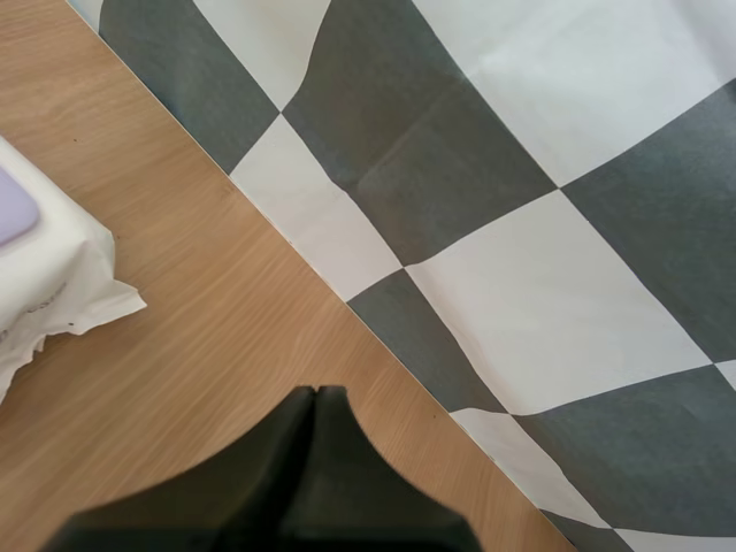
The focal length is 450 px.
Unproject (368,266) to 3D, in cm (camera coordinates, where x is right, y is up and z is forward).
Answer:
(-0.2, 1.2, 38.4)

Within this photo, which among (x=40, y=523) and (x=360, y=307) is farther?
(x=360, y=307)

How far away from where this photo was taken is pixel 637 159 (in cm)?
21.0

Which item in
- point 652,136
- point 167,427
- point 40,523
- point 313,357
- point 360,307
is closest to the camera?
point 652,136

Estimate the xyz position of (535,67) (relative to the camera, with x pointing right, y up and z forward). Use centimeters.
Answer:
(7.6, 9.9, 20.6)

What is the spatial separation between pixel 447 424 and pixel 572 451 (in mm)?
115

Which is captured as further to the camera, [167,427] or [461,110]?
[167,427]

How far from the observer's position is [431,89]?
0.242 m

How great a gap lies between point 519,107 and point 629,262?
0.108 m

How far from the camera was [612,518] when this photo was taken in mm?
395

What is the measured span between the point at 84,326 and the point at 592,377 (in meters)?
0.329

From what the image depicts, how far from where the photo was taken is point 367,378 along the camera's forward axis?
397mm

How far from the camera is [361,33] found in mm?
253

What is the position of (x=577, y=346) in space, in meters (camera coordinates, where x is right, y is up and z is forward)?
(0.142, -0.045, 0.305)

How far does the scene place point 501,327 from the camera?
32.7 cm

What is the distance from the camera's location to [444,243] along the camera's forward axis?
0.309 m

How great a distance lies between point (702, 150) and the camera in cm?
19.8

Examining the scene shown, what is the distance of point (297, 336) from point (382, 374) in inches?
3.60

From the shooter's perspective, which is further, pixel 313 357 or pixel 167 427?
pixel 313 357

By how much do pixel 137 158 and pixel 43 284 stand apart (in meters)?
0.155

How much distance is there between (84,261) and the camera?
0.237 meters

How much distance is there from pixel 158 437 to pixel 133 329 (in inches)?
2.82

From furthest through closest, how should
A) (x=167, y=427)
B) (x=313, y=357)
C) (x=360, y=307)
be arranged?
(x=360, y=307) → (x=313, y=357) → (x=167, y=427)
